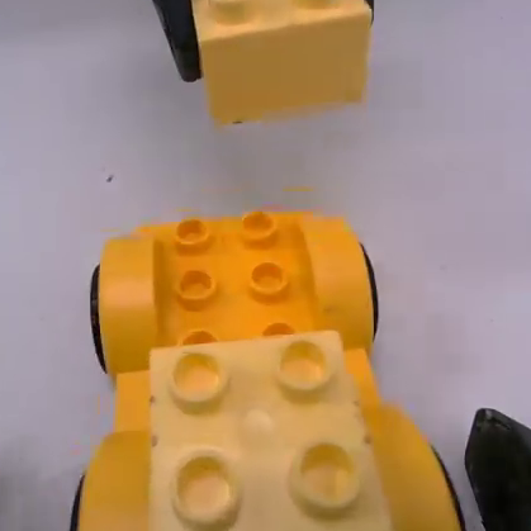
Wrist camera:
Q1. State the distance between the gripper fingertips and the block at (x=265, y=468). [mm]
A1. The gap is 26 millimetres.

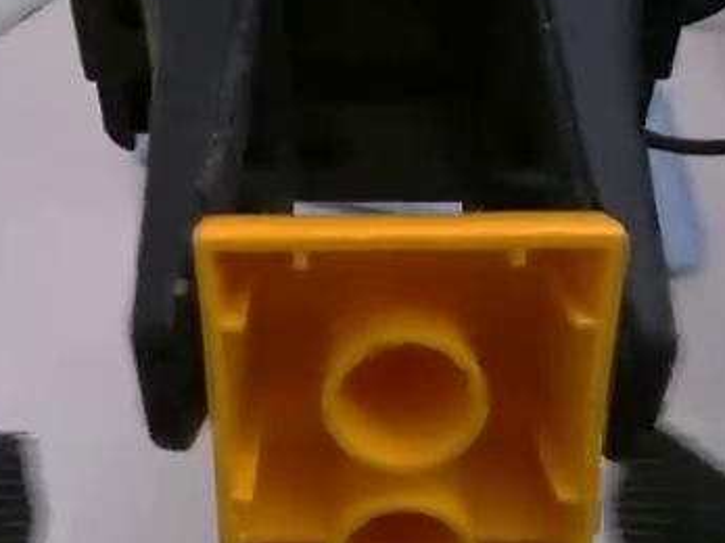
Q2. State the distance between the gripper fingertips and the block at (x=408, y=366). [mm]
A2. The gap is 29 millimetres.

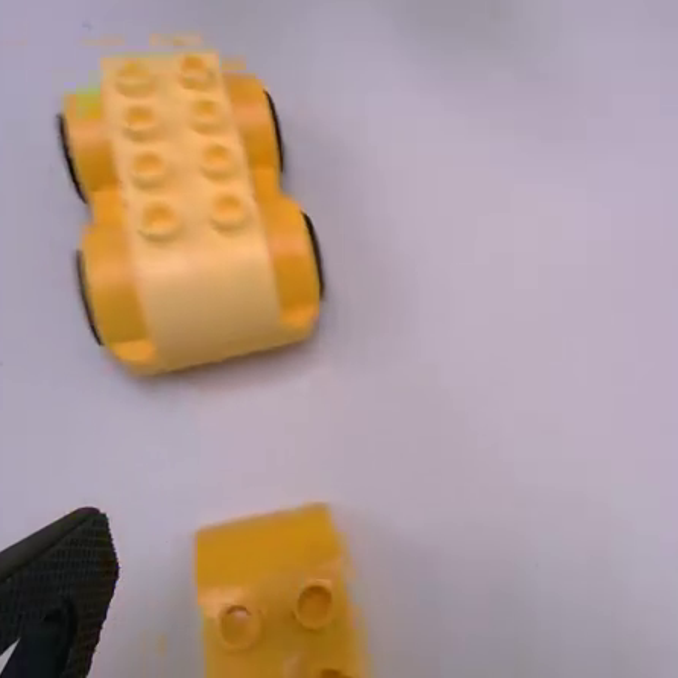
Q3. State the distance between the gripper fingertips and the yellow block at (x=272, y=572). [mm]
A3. The gap is 45 millimetres.

